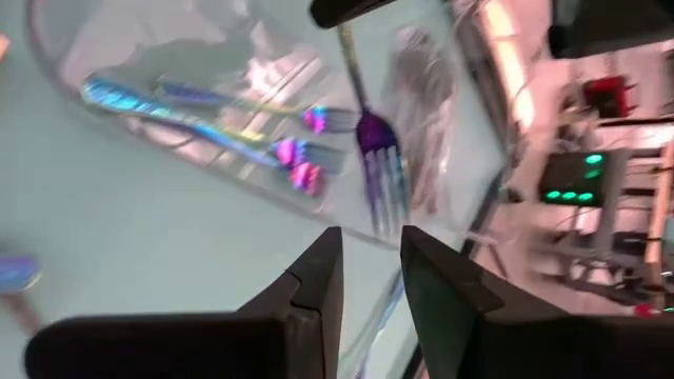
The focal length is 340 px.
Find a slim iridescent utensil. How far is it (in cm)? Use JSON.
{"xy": [281, 156], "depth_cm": 31.0}
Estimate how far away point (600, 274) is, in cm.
304.0
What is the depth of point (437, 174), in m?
0.480
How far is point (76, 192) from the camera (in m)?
0.213
